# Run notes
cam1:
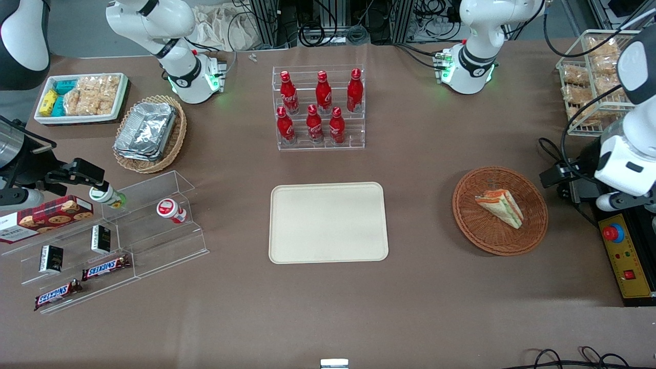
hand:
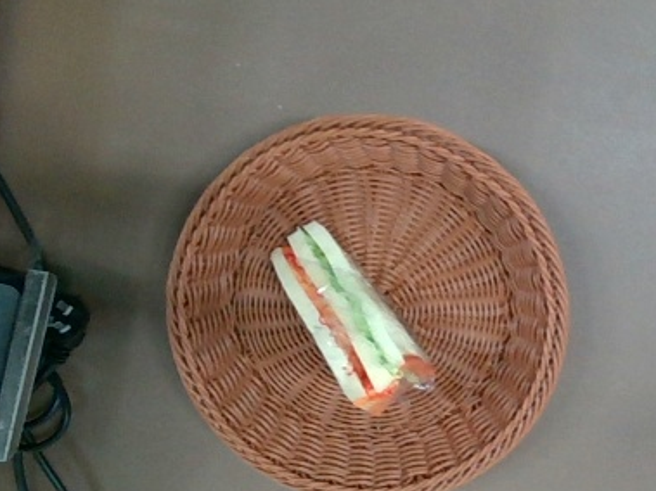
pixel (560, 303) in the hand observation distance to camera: 0.459 m
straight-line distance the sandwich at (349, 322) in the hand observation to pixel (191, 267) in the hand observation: 0.135 m
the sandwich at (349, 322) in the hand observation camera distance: 0.442 m
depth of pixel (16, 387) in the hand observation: 0.515 m
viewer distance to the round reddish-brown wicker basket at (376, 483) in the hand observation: 0.515 m
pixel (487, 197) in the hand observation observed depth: 0.475 m
